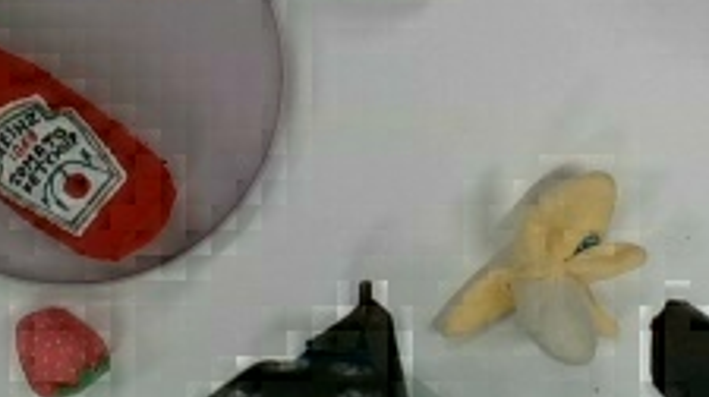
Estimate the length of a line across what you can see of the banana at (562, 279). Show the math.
Physical size: about 7.6 cm
Edge pixels: (506, 240), (609, 312)
Size in pixels = sqrt((609 - 506)^2 + (312 - 240)^2) = 126 px
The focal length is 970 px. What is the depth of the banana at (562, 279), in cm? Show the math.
Distance from the camera = focal length * physical size / size in pixels = 970 * 7.6 / 126 = 58.5 cm
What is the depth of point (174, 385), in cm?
57.2
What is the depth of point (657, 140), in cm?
58.5
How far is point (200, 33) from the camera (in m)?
0.575
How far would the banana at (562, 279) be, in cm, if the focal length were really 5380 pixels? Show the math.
Distance from the camera = focal length * physical size / size in pixels = 5380 * 7.6 / 126 = 324.5 cm
